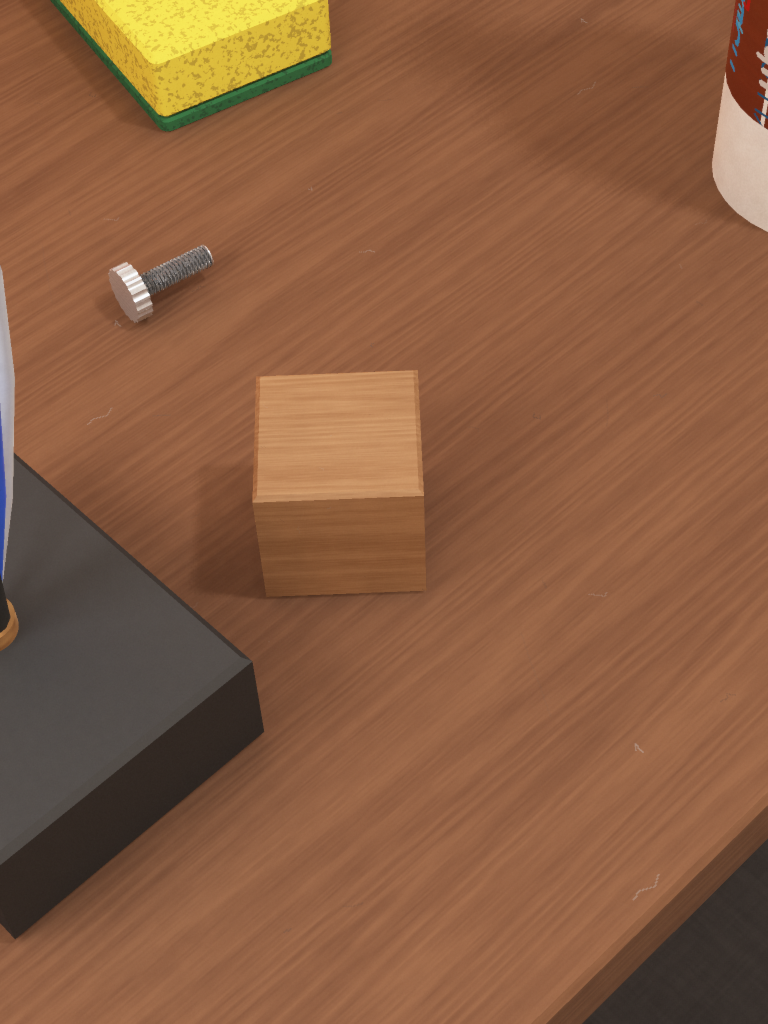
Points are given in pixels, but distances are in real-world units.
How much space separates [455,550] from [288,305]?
4.53 inches

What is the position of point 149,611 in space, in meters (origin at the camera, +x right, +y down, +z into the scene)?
(-0.061, 0.026, 0.450)

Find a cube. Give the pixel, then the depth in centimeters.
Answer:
(339,483), 46.5 centimeters

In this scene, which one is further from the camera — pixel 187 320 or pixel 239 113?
pixel 239 113

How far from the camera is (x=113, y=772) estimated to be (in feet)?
1.388

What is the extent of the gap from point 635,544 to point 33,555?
0.172 metres

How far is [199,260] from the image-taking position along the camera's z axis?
0.570 meters

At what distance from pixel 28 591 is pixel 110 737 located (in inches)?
2.04

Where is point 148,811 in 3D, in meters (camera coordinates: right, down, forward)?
(-0.061, 0.077, 0.447)

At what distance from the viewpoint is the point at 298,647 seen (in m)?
0.488

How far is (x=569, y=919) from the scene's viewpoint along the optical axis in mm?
434

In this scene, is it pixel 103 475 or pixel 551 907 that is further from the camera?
pixel 103 475

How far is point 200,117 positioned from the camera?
0.631 meters

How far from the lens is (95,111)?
2.093 ft

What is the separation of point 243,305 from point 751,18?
185 millimetres

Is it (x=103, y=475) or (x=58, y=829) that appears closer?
(x=58, y=829)

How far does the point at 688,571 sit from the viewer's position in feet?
1.639

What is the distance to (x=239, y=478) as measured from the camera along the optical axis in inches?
20.74
